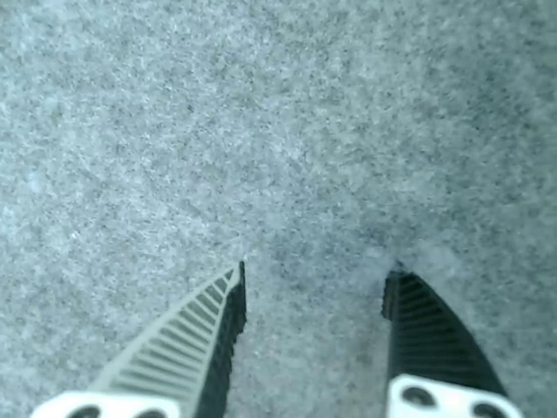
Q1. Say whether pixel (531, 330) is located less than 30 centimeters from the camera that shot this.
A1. Yes

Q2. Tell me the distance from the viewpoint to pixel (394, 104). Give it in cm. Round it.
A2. 14

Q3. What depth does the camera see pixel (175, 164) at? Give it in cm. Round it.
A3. 14

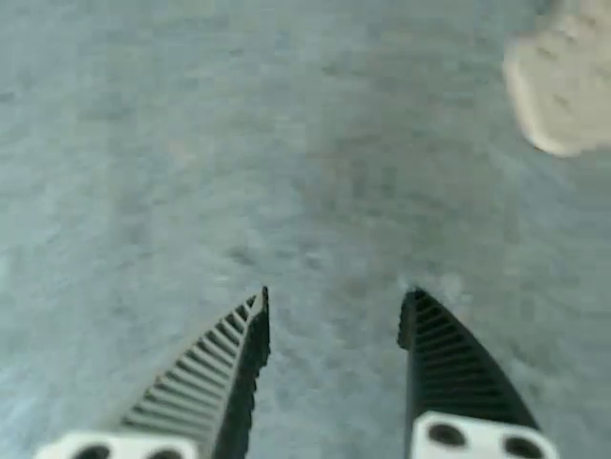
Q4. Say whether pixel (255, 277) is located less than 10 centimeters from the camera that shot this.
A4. No

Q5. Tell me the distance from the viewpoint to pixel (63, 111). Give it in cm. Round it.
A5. 26

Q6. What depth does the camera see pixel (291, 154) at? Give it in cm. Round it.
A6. 25

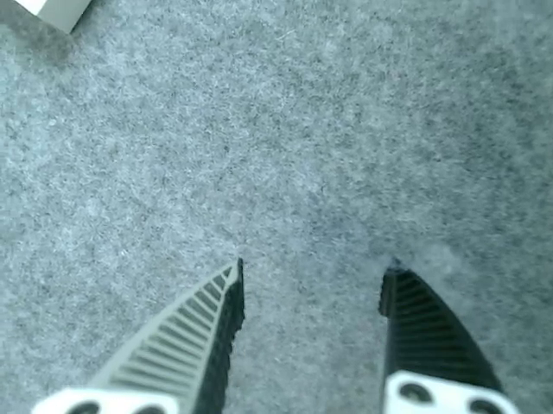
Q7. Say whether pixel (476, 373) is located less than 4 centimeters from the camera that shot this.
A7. No

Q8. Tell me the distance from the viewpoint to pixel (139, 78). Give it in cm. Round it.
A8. 17

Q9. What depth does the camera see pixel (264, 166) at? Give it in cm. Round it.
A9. 17

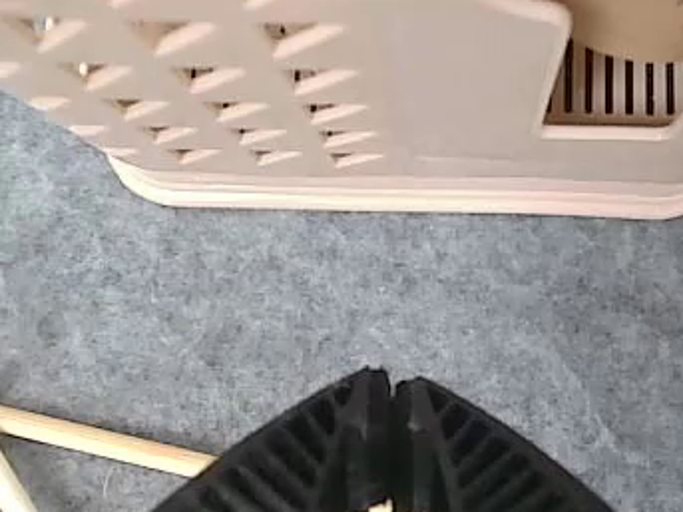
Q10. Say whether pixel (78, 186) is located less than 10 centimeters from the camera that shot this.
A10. No

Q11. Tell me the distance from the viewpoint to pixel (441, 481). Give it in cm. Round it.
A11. 11

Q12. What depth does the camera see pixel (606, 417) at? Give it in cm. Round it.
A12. 19

